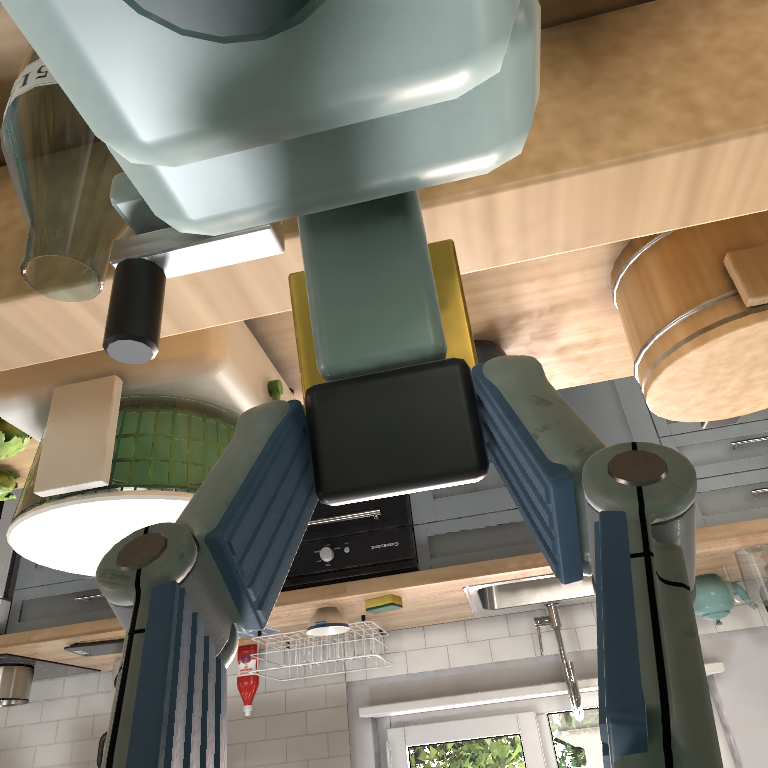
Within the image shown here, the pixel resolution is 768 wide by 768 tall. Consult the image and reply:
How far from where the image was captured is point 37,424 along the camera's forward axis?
60.5cm

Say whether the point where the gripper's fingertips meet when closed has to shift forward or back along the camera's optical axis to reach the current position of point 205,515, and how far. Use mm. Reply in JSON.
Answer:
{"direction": "back", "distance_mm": 26}

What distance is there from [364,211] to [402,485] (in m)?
0.060

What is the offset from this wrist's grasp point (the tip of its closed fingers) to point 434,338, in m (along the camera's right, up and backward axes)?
(0.008, 0.023, -0.002)

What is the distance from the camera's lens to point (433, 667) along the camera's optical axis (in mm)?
2197

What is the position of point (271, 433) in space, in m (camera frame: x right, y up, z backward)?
(-0.022, -0.010, -0.121)

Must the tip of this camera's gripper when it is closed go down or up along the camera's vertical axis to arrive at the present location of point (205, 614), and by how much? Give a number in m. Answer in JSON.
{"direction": "down", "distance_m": 0.022}

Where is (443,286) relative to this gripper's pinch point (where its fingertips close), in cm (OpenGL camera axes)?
(1.1, 3.6, -1.5)

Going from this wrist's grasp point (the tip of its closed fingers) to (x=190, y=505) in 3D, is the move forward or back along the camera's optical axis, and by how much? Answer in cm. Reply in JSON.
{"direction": "back", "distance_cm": 2.0}

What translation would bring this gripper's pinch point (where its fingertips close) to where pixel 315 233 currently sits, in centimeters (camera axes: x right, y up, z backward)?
(-1.7, 4.7, -1.2)

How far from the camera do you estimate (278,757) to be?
2.155 metres

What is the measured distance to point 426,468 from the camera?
0.406 ft

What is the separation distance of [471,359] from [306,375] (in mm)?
37

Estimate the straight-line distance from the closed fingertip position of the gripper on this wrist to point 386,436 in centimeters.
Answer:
0.4

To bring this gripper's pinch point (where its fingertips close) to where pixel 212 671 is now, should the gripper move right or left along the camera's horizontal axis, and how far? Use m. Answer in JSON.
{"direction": "left", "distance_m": 0.027}

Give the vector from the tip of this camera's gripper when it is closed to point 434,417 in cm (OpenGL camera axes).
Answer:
(0.8, 0.7, 0.1)

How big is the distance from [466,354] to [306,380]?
36 mm

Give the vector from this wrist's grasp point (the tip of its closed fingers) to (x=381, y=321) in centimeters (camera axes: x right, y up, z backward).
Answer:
(-0.3, 2.7, -0.5)

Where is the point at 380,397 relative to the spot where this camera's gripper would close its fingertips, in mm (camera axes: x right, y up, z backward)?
(-3, 11, -2)

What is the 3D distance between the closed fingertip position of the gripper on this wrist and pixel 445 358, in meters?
0.025
